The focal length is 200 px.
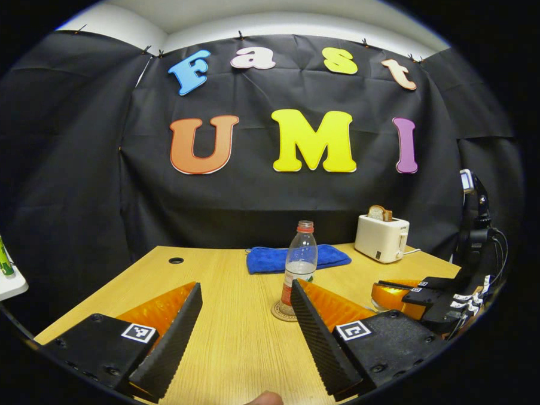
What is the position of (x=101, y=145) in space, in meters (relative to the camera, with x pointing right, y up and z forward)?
(-0.655, 0.267, 0.502)

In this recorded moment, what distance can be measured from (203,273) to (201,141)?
54.0 cm

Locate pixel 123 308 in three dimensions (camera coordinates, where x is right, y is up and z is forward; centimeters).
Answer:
(-28.3, -24.2, 23.8)

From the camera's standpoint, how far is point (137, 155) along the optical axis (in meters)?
0.63

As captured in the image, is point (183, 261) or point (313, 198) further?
point (313, 198)

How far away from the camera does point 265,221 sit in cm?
68.1

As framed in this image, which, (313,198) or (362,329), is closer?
(362,329)

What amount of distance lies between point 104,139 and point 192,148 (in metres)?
0.39

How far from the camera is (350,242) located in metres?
0.74

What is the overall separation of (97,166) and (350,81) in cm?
117.9

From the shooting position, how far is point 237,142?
0.68 meters

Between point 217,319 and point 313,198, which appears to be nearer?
point 217,319

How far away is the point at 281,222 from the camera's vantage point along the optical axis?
684 mm

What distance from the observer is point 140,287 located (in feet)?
1.10

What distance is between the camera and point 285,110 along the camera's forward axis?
26.39 inches

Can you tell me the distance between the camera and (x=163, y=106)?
2.146ft

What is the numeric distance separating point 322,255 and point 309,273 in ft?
1.02
